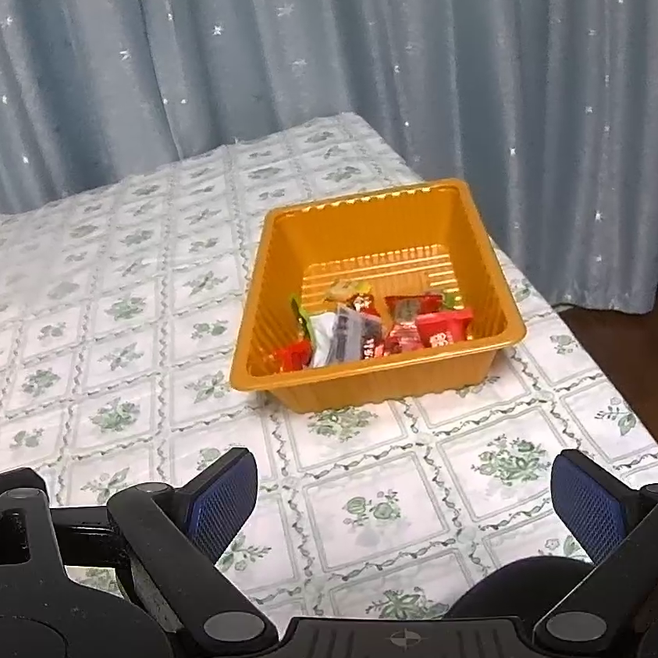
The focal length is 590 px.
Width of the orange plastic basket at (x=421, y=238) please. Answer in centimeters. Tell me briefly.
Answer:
roughly 21.4 cm
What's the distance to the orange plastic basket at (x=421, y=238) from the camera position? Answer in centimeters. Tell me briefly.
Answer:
62.5 cm, roughly.
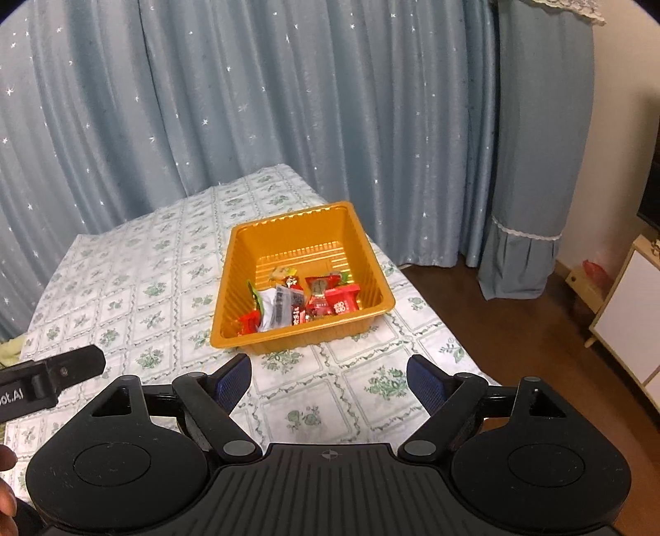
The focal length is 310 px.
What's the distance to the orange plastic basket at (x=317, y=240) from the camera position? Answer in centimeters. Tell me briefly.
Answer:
54.7 cm, roughly.
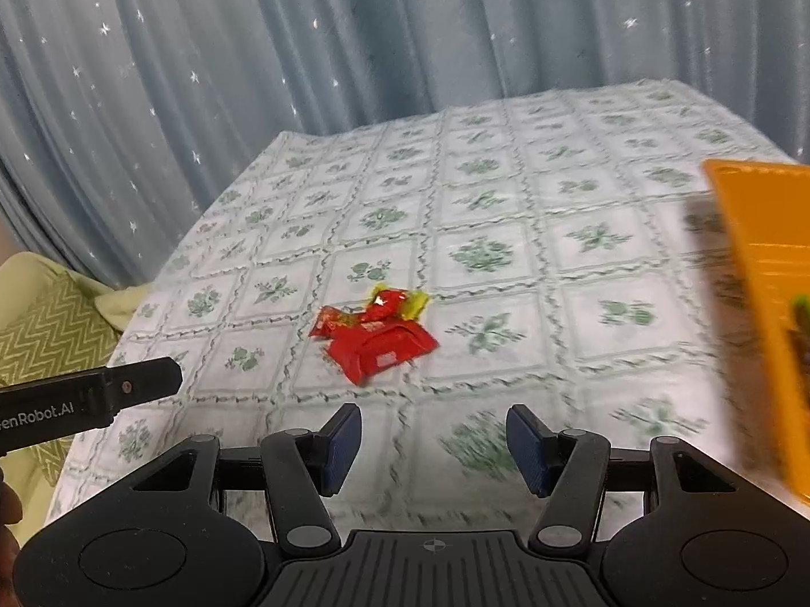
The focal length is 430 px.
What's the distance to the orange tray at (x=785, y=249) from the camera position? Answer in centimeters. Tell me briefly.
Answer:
26.5 cm, roughly.
